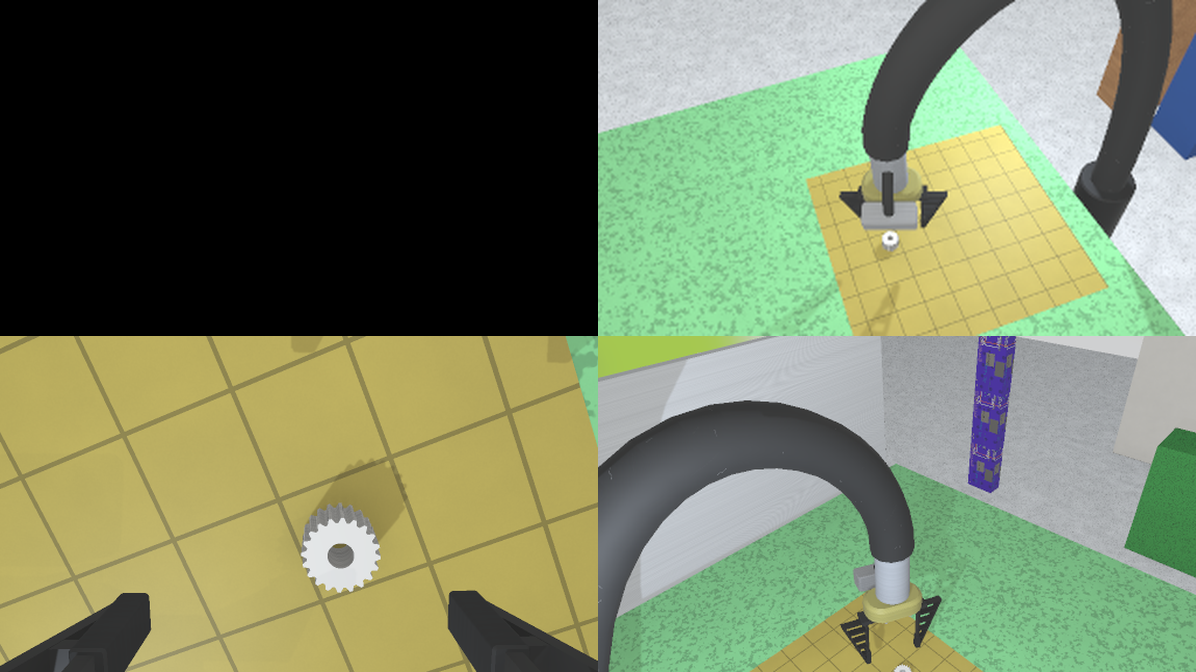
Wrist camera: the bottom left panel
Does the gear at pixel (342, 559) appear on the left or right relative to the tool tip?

It's right for the gear at pixel (342, 559).

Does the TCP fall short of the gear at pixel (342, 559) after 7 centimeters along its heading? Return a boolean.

False

